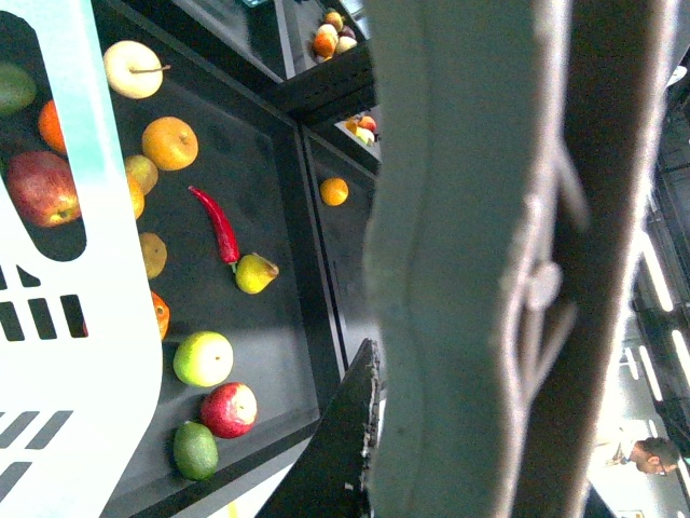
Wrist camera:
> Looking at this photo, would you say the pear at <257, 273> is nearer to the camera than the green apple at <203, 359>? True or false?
false
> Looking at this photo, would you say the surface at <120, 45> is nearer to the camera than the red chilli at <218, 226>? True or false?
true
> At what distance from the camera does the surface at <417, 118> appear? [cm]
7.5 centimeters
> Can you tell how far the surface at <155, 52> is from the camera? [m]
0.689 meters
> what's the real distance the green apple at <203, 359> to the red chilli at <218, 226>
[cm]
25.4 centimeters
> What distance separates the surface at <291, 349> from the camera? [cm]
89.7 centimeters
